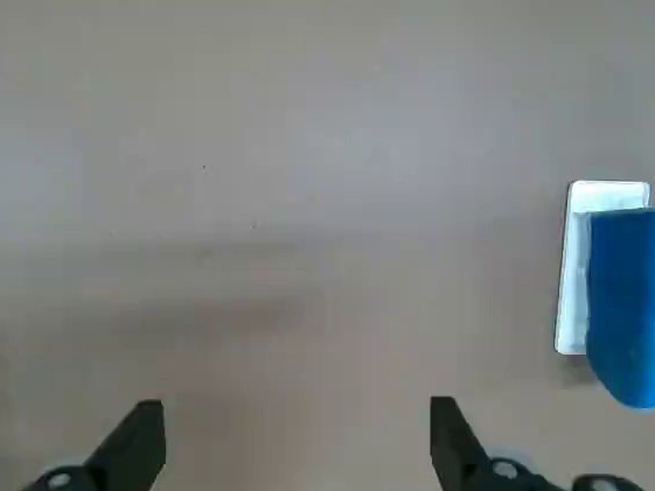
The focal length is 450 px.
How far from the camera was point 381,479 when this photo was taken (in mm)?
646

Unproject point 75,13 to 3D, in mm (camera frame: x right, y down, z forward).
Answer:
(-314, -289, 554)

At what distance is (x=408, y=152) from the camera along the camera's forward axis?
0.587 meters

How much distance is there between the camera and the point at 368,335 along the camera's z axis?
2.027 ft

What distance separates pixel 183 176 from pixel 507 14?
46.2 centimetres

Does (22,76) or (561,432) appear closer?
(22,76)

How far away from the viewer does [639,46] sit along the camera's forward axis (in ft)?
1.892

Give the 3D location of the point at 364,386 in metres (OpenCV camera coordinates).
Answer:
(0.052, 0.196, 0.627)

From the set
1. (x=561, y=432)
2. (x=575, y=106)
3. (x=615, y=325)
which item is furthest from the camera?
(x=561, y=432)

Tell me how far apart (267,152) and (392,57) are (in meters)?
0.199

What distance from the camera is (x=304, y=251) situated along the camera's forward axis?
60.0cm

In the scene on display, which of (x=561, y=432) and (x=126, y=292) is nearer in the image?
(x=126, y=292)

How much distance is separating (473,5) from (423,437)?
58.4cm

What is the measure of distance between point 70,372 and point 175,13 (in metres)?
0.495

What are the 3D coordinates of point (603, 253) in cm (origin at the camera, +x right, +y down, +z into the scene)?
(35.0, 1.0, 57.1)

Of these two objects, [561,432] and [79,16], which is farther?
[561,432]

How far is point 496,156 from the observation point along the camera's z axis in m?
0.591

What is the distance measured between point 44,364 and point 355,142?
0.515m

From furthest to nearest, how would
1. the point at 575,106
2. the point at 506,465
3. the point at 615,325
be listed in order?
the point at 575,106 → the point at 615,325 → the point at 506,465

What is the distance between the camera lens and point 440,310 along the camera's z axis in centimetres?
61.6

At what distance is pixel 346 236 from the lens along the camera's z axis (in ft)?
1.966

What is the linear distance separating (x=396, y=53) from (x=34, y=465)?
0.748m

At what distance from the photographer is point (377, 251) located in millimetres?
603
